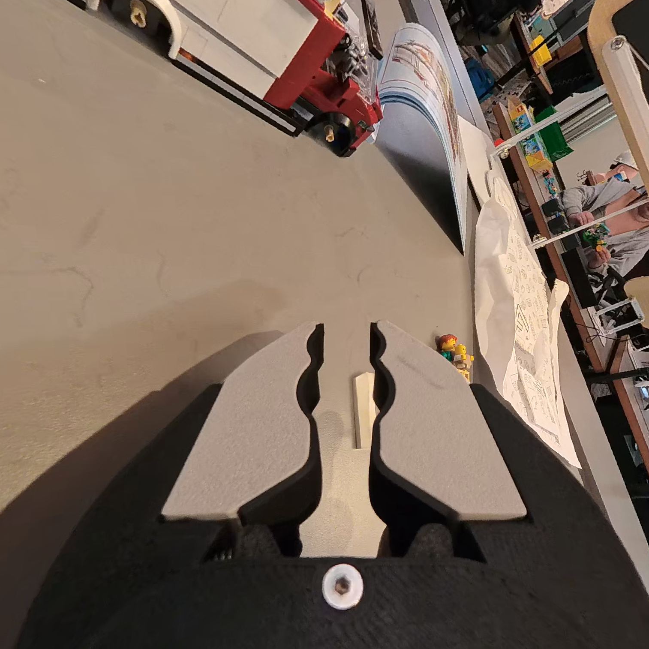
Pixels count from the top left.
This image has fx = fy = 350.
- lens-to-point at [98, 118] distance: 14.2cm
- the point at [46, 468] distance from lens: 9.7cm
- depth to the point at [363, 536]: 15.3cm
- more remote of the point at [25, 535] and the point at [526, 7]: The point at [526, 7]
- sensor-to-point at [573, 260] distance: 138.4cm
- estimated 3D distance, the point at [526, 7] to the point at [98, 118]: 427.5cm
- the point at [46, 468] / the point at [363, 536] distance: 12.4cm
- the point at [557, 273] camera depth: 140.0cm
